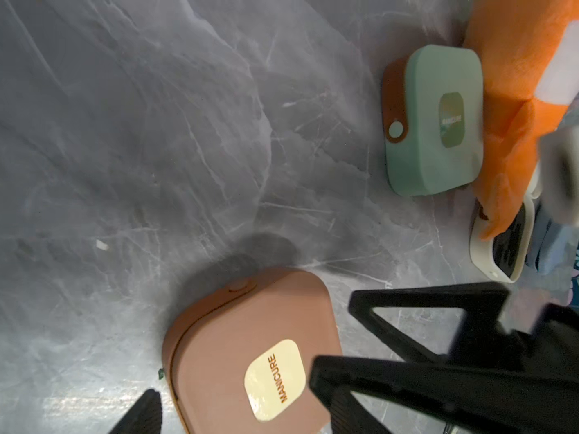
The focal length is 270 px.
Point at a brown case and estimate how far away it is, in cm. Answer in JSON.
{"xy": [253, 373], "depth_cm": 15.0}
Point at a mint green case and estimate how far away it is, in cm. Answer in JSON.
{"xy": [432, 118], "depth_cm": 21.7}
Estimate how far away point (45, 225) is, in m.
0.12
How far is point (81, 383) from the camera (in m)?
0.14
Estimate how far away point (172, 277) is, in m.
0.15
